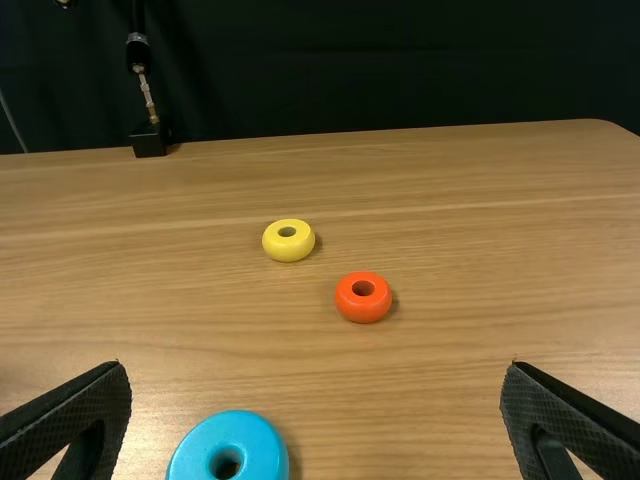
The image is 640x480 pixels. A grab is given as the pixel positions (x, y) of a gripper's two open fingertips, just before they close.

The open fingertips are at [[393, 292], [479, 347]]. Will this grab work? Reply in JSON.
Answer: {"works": false, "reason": "finger_hits_object"}

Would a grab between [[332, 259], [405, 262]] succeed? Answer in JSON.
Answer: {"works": false, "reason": "misses"}

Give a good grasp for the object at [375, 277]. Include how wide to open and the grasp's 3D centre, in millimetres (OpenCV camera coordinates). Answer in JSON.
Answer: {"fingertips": [[322, 302], [404, 306]], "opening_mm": 64, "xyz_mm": [38, 49, 302]}

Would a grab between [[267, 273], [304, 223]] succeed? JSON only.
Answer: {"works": true}

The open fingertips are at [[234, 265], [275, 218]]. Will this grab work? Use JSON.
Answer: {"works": false, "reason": "misses"}

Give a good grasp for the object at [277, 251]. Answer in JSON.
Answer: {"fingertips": [[251, 251], [326, 242]]}

